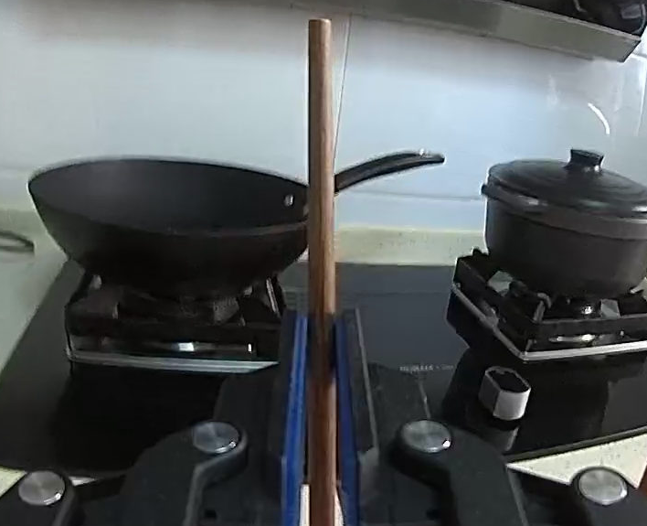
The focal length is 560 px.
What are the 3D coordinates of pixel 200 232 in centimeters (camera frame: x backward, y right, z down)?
(-43.4, -9.6, -2.3)

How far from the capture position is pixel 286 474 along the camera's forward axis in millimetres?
82

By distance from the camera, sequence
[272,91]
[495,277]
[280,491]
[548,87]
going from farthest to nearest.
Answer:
[548,87]
[272,91]
[495,277]
[280,491]

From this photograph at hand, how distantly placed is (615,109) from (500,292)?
0.556m

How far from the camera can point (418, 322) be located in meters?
0.675

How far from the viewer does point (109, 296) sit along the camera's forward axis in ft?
1.662

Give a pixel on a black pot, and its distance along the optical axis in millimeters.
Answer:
(576,220), 556 millimeters

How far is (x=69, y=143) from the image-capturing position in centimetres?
77.8

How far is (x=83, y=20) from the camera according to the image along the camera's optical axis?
0.715m

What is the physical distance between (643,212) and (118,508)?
0.624 metres

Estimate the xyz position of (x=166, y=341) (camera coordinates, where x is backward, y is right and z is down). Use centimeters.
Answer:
(-51.8, -14.7, 7.6)

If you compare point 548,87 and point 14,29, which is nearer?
point 14,29

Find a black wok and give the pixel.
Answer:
[168,220]

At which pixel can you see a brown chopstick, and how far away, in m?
[322,181], 0.134 m

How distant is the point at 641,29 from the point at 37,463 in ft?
3.237

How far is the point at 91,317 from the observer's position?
487 mm

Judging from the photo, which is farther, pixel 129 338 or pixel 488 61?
pixel 488 61

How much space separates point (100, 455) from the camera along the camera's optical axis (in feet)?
1.259

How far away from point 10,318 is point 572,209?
24.18 inches

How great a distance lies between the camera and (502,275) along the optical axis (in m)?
0.677
